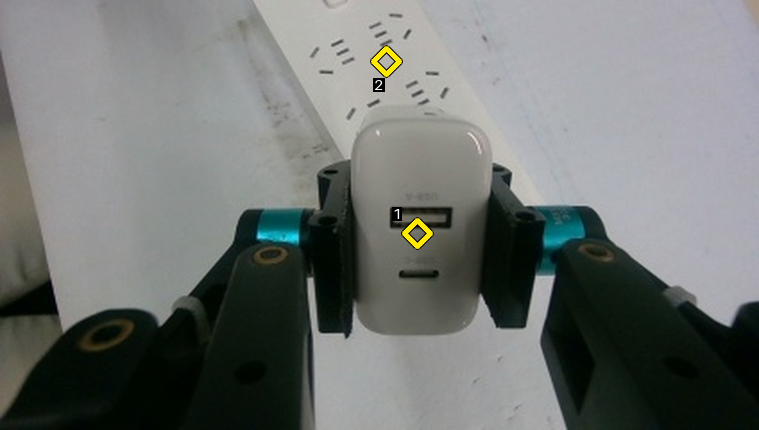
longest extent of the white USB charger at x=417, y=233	5.4cm
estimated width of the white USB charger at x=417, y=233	3.1cm
